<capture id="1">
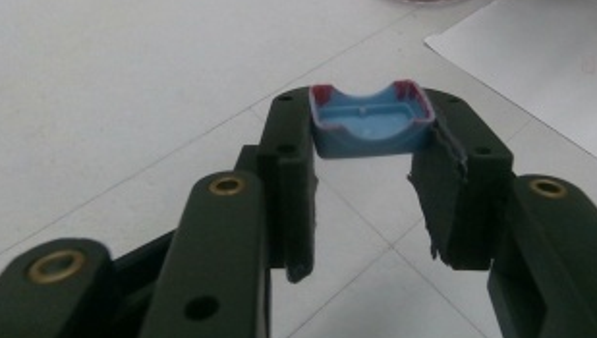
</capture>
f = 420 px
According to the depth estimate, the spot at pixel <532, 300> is 0.074 metres from the camera.
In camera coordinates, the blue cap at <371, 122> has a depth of 0.104 metres.
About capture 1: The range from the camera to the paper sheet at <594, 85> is 0.194 metres.
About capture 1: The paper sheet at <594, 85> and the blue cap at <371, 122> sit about 0.160 metres from each other.
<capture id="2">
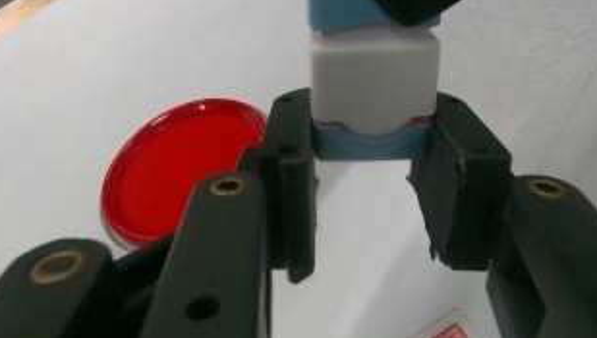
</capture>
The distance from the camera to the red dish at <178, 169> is 0.185 metres.
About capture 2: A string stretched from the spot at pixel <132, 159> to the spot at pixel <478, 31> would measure 0.178 metres.
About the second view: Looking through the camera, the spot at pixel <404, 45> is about 0.075 metres away.
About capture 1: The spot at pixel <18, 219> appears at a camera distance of 0.173 metres.
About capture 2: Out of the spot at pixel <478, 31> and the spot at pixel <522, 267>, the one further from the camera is the spot at pixel <478, 31>.
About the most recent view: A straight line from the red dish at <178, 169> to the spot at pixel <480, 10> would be 0.172 metres long.
